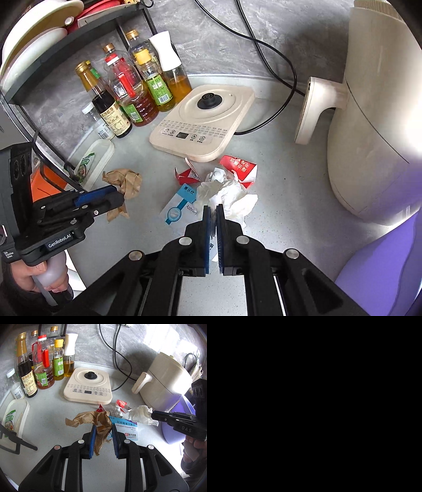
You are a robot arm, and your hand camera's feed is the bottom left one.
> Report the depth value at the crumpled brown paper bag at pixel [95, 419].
About 0.134 m.
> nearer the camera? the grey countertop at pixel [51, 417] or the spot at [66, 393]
The grey countertop at pixel [51, 417].
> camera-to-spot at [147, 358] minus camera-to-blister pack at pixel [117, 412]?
About 0.088 m.
